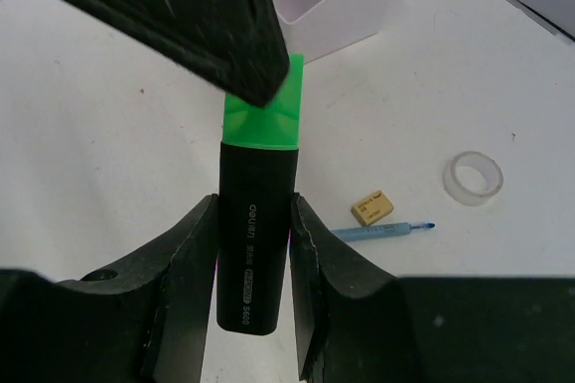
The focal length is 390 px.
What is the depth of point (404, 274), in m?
0.335
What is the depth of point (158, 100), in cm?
43.3
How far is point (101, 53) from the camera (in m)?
0.473
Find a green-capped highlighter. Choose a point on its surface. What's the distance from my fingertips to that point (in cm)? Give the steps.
Where the fingertips would meet: pixel (254, 206), depth: about 14.9 cm
Green-capped highlighter: pixel (258, 147), depth: about 12.9 cm
Ahead = object depth - fingertip depth = 12.9 - 14.9 = -2.0 cm
Right of the fingertips: about 0.2 cm
Down from the fingertips: about -2.2 cm
Distance = sqrt(ahead^2 + right^2 + down^2) = sqrt((-2.0)^2 + 0.2^2 + (-2.2)^2) = 3.0 cm
